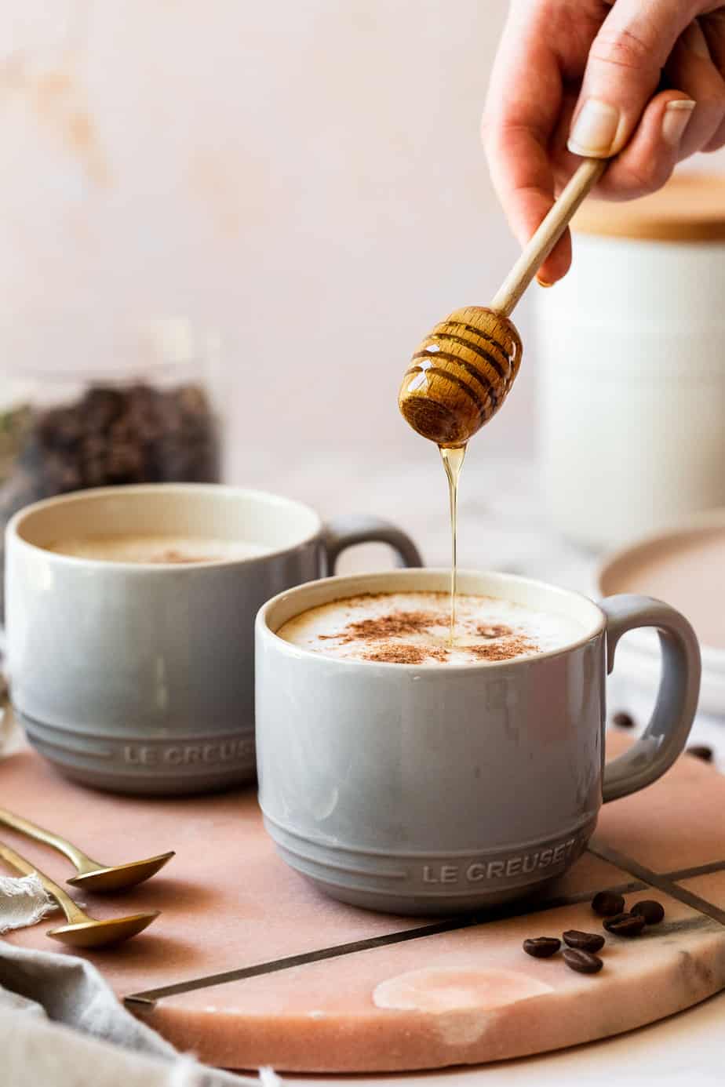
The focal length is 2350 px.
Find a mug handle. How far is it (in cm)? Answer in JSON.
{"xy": [668, 693], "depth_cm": 66.2}
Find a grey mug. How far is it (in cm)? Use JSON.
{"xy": [452, 749], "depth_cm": 59.5}
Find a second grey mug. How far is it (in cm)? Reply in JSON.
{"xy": [155, 630], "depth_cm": 68.6}
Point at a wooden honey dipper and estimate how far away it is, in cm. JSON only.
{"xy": [482, 339], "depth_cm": 61.9}
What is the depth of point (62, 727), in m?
0.704
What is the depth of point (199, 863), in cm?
66.2
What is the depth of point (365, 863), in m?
0.609
